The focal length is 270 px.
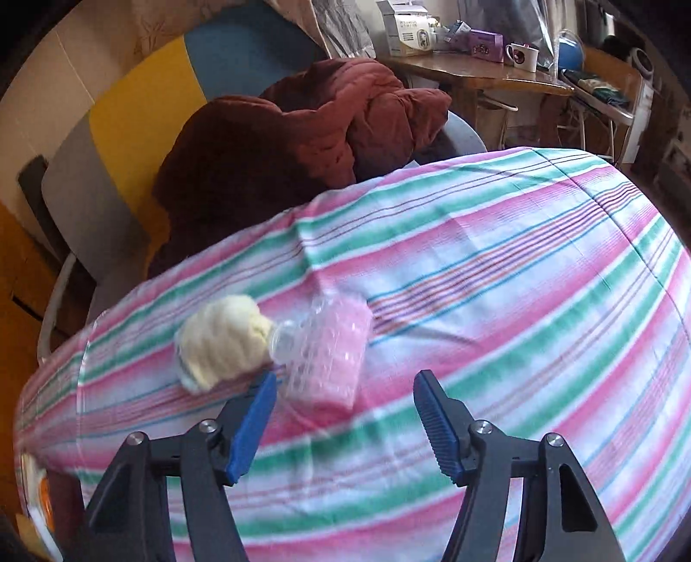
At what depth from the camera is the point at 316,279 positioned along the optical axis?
202mm

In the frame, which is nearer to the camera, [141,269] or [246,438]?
[246,438]

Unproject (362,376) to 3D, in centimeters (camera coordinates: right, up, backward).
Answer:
(1.1, -4.6, -16.3)

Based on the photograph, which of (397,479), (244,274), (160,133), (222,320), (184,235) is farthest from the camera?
(160,133)

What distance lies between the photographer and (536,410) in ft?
0.407

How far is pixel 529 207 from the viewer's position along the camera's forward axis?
0.652 feet

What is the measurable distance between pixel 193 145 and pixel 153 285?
291 millimetres

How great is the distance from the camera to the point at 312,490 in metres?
0.132

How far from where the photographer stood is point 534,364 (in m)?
0.138

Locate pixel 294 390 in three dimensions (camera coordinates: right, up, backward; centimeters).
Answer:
(-2.8, -4.9, -14.3)

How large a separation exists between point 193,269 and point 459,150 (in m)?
0.384

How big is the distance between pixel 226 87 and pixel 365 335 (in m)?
0.711

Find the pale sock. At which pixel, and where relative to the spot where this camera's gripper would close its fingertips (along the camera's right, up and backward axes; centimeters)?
(220,341), offset (-7.8, 1.2, -2.2)

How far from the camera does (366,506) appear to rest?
0.122 meters

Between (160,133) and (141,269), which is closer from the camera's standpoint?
(160,133)

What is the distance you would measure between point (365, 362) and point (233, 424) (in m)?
0.104

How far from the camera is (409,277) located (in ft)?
0.623

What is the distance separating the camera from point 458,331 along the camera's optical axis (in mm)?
163
